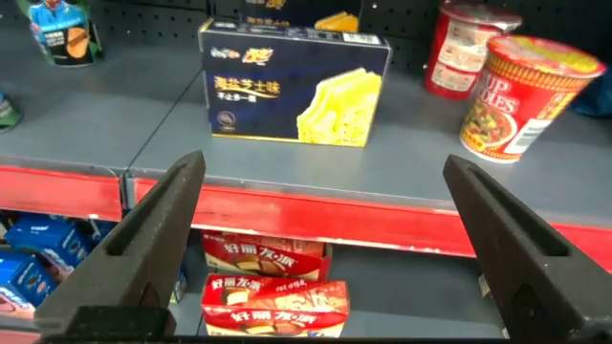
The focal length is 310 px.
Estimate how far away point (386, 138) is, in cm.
34.2
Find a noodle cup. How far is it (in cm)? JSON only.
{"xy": [512, 96], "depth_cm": 27.9}
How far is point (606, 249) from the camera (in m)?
0.279
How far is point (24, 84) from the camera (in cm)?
37.0
